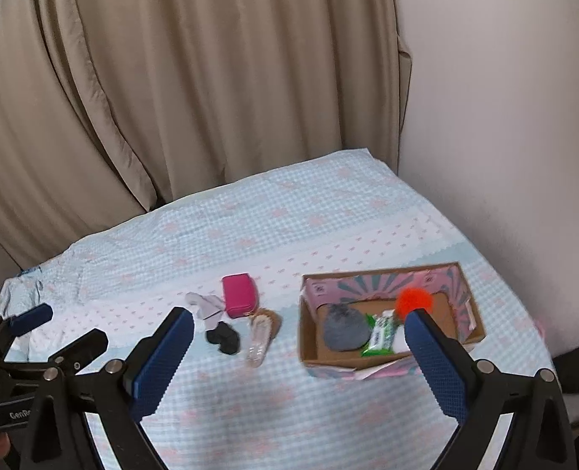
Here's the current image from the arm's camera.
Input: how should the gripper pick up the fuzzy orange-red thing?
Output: gently, with a light squeeze
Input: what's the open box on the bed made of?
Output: It looks like it's made of cardboard.
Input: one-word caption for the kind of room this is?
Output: Bedroom
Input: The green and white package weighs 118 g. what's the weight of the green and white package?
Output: 118 g
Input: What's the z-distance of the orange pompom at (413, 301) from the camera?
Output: Maybe 41.5 cm.
